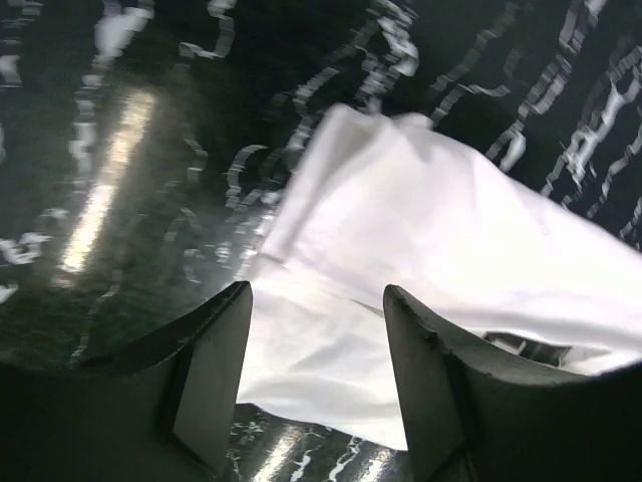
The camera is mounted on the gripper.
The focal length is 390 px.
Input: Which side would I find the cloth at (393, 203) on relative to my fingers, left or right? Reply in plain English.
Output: Hmm, right.
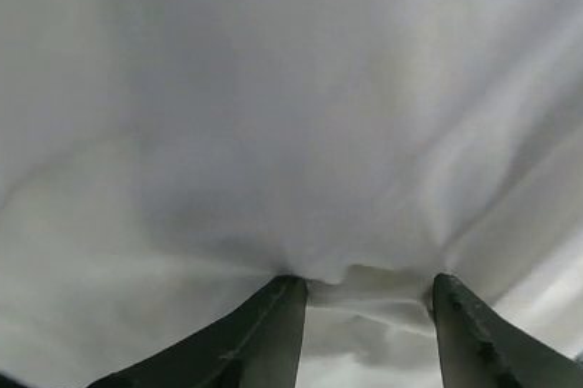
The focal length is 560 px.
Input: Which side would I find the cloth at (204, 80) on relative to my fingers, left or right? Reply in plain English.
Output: Hmm, left.
